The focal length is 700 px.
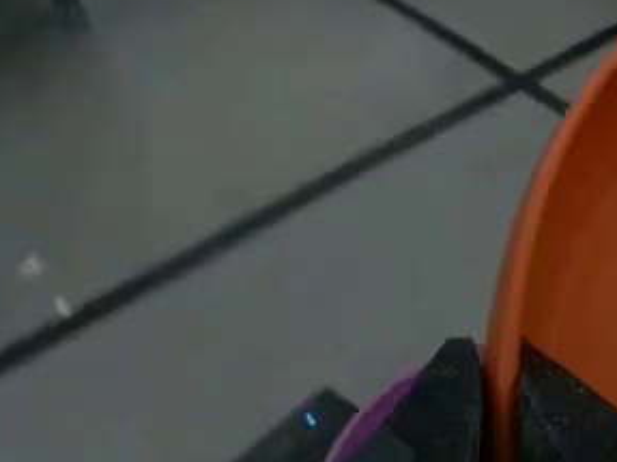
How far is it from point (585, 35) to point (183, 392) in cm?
176.4

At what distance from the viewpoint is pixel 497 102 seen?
2.074 m

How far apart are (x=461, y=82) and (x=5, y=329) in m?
1.422

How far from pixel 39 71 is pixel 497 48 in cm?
147.7

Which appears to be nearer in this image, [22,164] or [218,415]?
[218,415]

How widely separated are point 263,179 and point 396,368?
705mm

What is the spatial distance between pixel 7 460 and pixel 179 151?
0.934m

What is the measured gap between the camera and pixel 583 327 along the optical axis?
127 millimetres

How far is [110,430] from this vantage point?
1.453 m

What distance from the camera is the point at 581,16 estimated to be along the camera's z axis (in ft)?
7.829

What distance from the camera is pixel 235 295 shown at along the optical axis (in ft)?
5.451

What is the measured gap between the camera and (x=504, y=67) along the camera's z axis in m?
2.200

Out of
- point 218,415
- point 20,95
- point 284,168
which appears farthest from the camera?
point 20,95

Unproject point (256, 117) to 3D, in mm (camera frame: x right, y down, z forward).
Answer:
(-141, -335, 2130)

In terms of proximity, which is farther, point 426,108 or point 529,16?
point 529,16

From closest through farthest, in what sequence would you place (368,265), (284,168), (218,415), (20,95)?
1. (218,415)
2. (368,265)
3. (284,168)
4. (20,95)

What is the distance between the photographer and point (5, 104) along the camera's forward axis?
228.9 centimetres

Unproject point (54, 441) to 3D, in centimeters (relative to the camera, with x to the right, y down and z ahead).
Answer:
(-48.9, 41.6, 145.6)

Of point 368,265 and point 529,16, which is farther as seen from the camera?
point 529,16

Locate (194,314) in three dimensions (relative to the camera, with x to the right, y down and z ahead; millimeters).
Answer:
(-248, 190, 1635)

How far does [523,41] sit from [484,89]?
32.0cm

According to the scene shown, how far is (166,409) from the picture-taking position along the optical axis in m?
1.470

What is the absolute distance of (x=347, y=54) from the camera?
232.5cm
